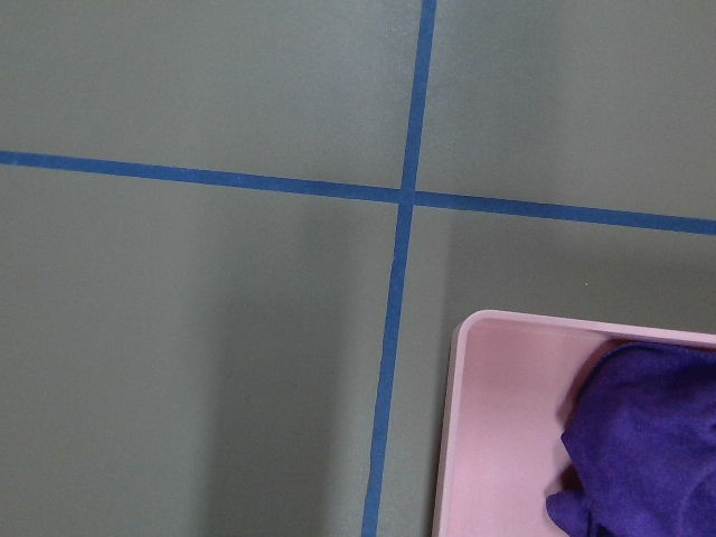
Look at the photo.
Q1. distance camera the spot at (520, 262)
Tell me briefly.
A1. Around 13.9 inches.

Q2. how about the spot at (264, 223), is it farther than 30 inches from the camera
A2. No

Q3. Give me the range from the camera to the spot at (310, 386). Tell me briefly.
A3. Estimated at 14.1 inches.

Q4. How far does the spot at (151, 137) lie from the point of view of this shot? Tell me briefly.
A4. 14.8 inches or so.

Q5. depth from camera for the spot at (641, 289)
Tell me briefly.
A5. Somewhere near 13.7 inches.

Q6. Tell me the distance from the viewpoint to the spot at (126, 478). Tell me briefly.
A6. 14.3 inches or so.

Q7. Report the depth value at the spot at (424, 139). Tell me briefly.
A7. Around 14.3 inches.

